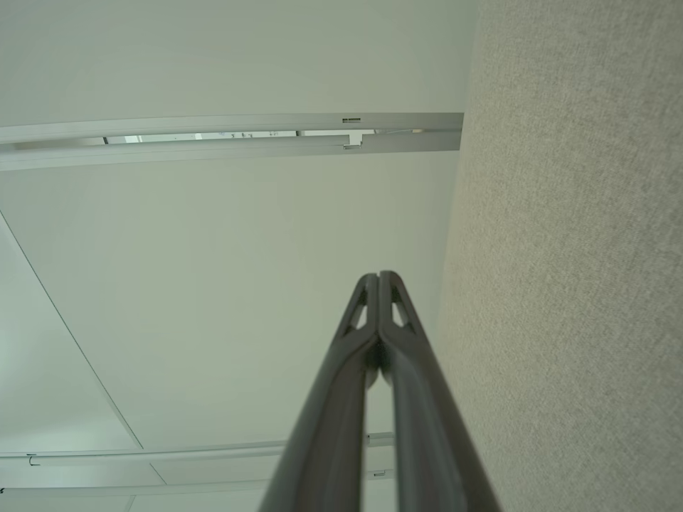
* **point (277, 30) distance from lens (inches):** 23.5
* **distance camera to point (541, 364) (inches):** 8.9
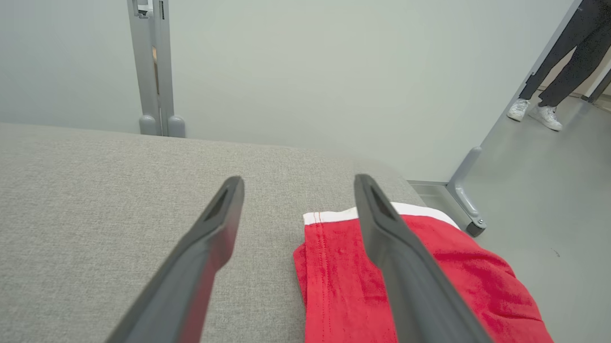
* **point (2, 120) distance from lens (inches):** 23.1
* **distance camera to point (498, 295) (inches):** 8.9
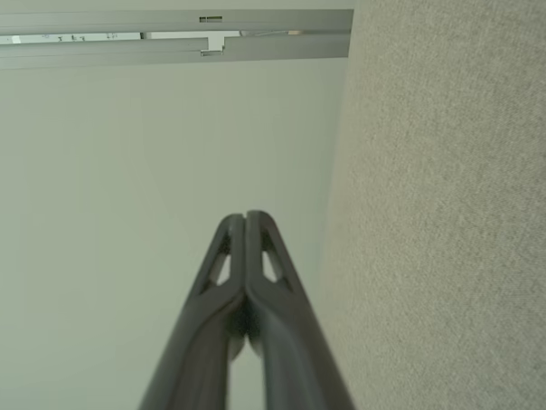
* **point (306, 164) distance from lens (inches):** 31.4
* **distance camera to point (526, 255) (inches):** 7.4
